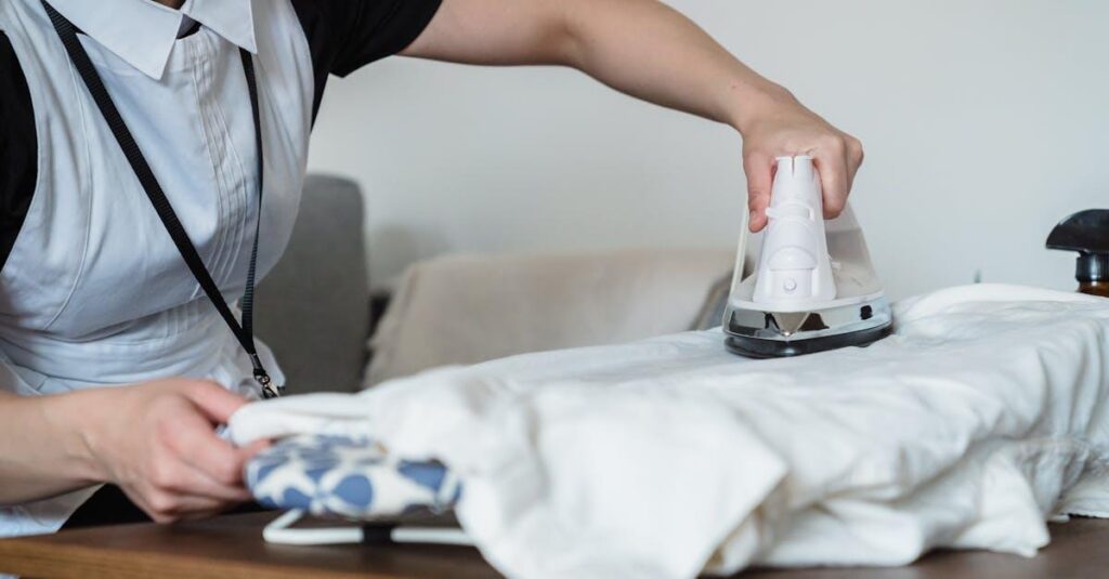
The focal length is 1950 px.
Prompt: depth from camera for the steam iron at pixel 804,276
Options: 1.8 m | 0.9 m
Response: 1.8 m

